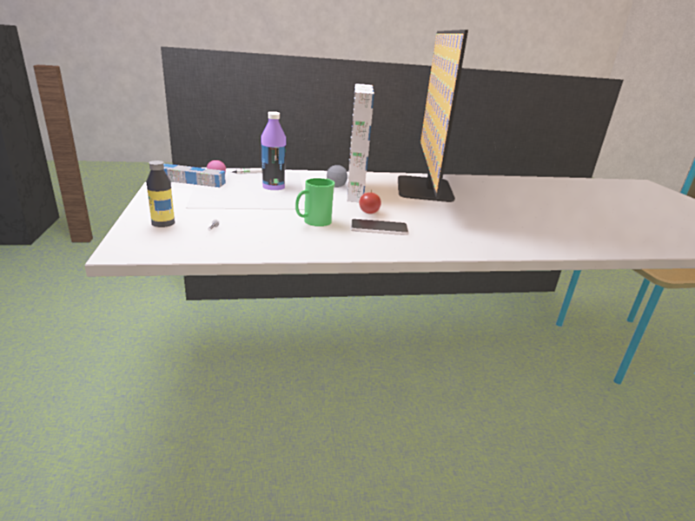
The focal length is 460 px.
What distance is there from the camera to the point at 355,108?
117.1 centimetres

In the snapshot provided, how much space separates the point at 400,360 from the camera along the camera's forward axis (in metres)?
1.77

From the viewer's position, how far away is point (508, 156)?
6.476ft

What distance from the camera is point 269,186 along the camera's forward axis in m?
1.31

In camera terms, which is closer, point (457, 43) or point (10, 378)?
point (457, 43)

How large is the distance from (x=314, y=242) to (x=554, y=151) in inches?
57.19

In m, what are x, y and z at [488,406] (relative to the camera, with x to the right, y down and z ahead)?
(0.491, 0.509, 1.583)

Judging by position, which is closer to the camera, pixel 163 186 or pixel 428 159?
pixel 163 186

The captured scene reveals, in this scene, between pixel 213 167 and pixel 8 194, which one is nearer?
pixel 213 167

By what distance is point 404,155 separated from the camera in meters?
1.89

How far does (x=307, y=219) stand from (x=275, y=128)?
1.039 ft

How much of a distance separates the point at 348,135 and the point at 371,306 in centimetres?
77.7

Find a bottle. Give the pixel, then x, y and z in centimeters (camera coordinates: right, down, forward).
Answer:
[160, 196], at (-41.4, -14.1, 100.6)

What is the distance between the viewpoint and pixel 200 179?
130.1cm

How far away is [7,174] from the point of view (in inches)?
87.12

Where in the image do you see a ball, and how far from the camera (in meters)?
[337, 175], 1.352 meters

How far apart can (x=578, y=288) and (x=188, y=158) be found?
202.5cm

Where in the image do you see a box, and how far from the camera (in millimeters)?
(195,175), 1298 millimeters

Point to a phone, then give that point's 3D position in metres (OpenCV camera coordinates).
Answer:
(380, 227), at (0.080, -0.082, 1.116)

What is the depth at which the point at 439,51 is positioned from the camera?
54.76 inches

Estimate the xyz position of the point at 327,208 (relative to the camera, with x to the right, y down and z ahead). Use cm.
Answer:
(-4.7, -12.5, 109.9)
